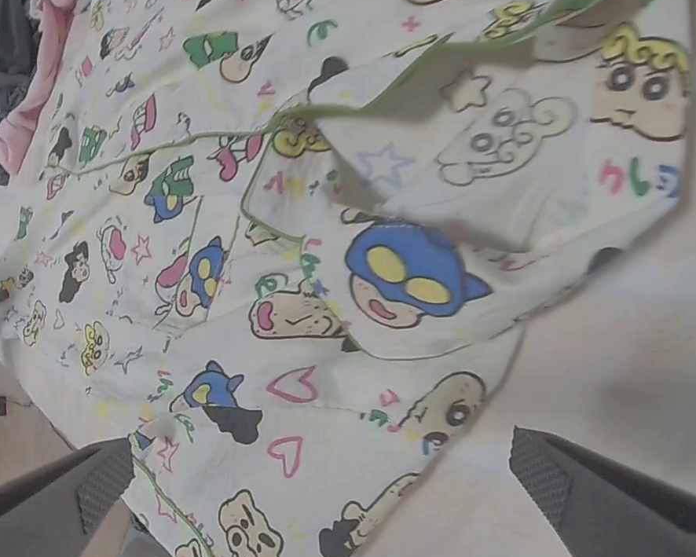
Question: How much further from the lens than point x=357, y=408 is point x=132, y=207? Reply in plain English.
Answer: By about 11.3 cm.

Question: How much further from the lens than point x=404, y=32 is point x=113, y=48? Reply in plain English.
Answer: By about 19.7 cm.

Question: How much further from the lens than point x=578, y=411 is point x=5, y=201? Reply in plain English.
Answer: By about 38.3 cm.

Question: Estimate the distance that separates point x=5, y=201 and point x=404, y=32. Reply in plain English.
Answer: approx 67.4 cm

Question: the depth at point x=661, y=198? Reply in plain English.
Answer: Roughly 10.8 cm from the viewpoint.

